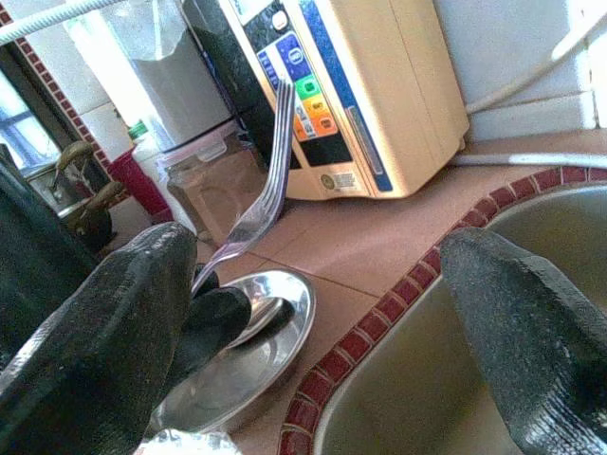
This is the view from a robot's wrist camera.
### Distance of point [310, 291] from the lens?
Looks like 27.7cm.

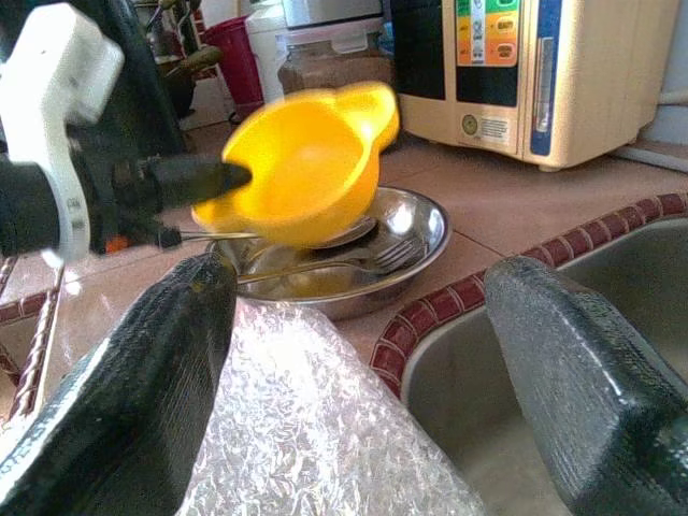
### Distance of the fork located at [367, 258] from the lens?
Looks like 30.6cm.

